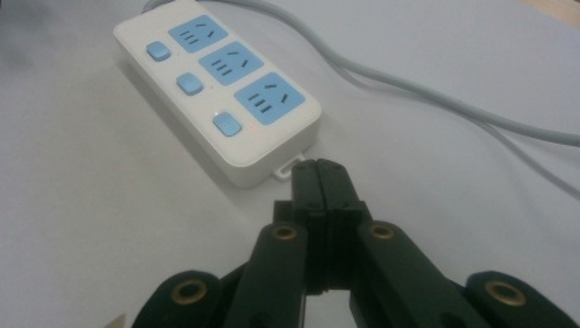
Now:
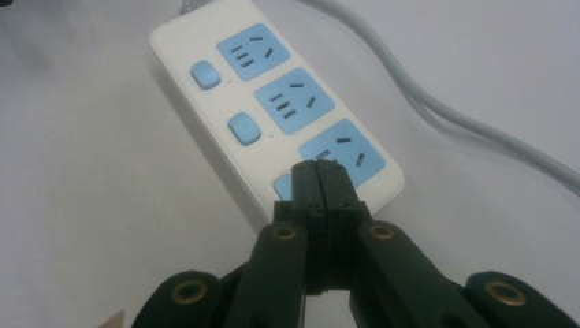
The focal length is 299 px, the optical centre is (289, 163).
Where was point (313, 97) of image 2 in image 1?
[247, 60]
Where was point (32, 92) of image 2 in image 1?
[13, 84]
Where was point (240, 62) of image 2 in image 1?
[187, 41]
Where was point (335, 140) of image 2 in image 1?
[264, 86]
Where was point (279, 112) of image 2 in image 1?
[218, 71]
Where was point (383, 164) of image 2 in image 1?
[303, 100]
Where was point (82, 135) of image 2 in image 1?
[57, 112]
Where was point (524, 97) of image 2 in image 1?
[429, 60]
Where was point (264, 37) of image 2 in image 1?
[207, 24]
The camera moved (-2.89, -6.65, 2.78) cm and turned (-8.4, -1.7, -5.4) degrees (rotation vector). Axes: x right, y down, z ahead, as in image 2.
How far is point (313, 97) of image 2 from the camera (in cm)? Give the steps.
Match in image 1: (247, 60)
Lens distortion: small
With the camera's turn undone = (247, 60) rotated by (8.4, 1.7, 5.4) degrees = (266, 5)
Disparity in y = 5 - 97 = -92 px
Pixels from centre = 5 - 163 = -158 px
Depth = (focal length × move down - pixels from centre × move ahead) / disparity = (299 × (-6.65) - (-158) × 2.78) / (-92) = (-1988.35 - (-439.24)) / (-92) = -1549.11 / (-92) = 16.8 cm
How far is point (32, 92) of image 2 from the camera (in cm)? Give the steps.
Match in image 1: (13, 84)
Lens distortion: small
With the camera's turn undone = (13, 84) rotated by (8.4, 1.7, 5.4) degrees = (25, 11)
Disparity in y = 11 - 92 = -81 px
Pixels from centre = 11 - 163 = -152 px
Depth = (focal length × move down - pixels from centre × move ahead) / disparity = (299 × (-6.65) - (-152) × 2.78) / (-81) = (-1988.35 - (-422.56)) / (-81) = -1565.79 / (-81) = 19.3 cm
